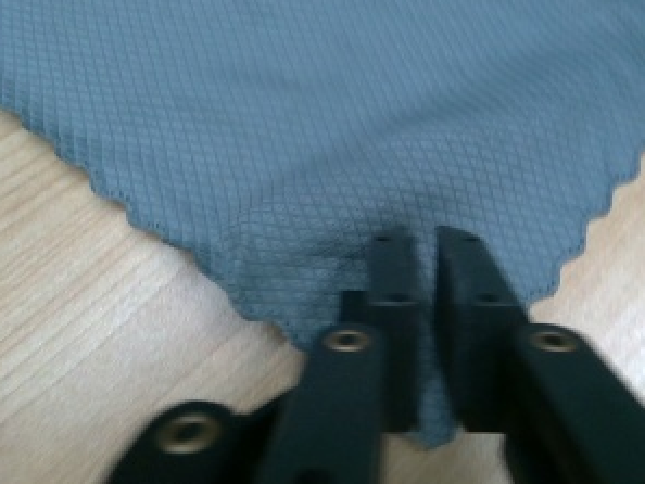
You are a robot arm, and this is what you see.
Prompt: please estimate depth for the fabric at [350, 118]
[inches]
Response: 4.6 inches or so.

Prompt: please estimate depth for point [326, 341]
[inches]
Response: 2.8 inches or so.

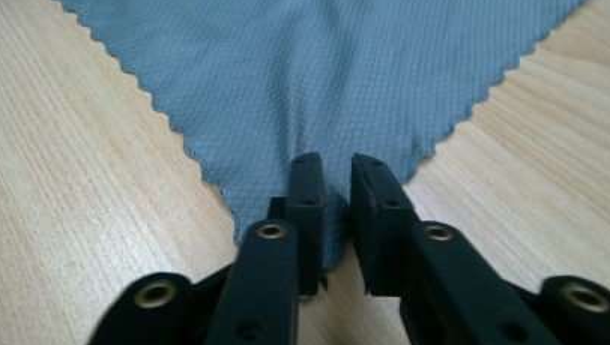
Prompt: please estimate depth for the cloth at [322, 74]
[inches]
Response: 5.5 inches or so.

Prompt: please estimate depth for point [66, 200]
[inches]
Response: 4.5 inches or so.

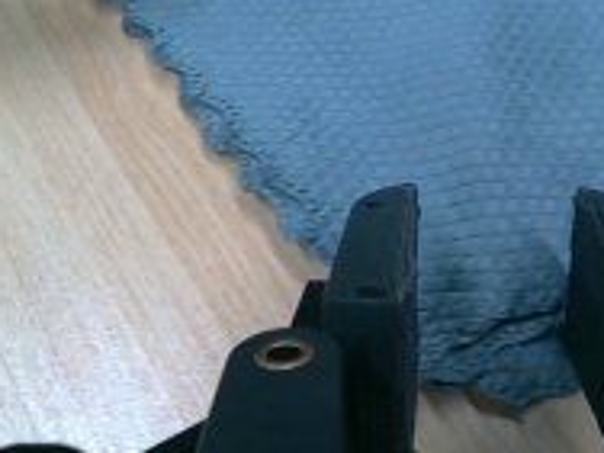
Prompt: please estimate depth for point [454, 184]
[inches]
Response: 4.2 inches or so.

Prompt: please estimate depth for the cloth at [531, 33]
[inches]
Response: 4.9 inches or so.

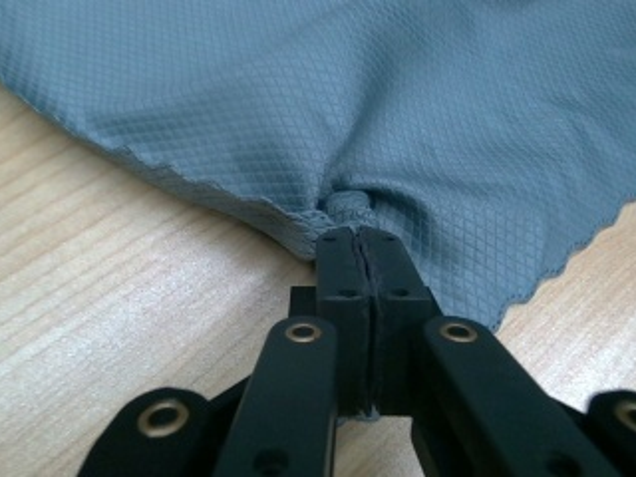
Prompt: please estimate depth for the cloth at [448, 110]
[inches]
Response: 5.4 inches or so.

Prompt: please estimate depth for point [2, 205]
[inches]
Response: 5.0 inches or so.

